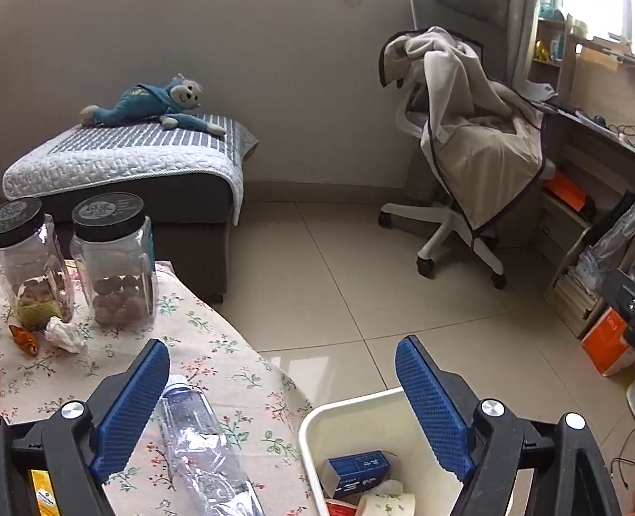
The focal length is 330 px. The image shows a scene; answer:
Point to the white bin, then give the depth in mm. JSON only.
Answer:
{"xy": [316, 430], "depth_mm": 337}

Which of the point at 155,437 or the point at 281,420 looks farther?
the point at 281,420

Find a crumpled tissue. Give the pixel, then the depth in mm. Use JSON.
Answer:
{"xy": [63, 333], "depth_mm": 299}

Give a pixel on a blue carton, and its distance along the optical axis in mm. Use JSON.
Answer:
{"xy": [354, 470], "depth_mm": 424}

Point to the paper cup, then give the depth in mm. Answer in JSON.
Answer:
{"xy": [387, 510], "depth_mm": 371}

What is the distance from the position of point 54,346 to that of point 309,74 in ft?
3.84

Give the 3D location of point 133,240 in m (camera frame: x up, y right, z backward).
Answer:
(0.020, -0.207, -0.328)

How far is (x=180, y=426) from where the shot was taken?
0.25 metres

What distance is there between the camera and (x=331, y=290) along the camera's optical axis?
93.9 centimetres

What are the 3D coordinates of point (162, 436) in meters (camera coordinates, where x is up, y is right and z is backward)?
(-0.187, -0.156, -0.274)

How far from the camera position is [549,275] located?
1289 mm

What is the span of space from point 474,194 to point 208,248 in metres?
0.71

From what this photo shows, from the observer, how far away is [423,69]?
90.7 centimetres

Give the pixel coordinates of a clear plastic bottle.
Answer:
(205,457)

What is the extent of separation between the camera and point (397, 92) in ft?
3.97

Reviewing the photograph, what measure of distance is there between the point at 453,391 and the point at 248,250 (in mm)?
986

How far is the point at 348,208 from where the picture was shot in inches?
55.54

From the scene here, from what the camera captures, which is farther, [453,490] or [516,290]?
[516,290]

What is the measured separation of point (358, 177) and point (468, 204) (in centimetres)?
64.8

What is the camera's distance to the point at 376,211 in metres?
1.43

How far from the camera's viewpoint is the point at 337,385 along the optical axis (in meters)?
0.68

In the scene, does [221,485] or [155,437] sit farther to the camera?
[155,437]

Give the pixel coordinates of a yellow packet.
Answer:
[49, 510]
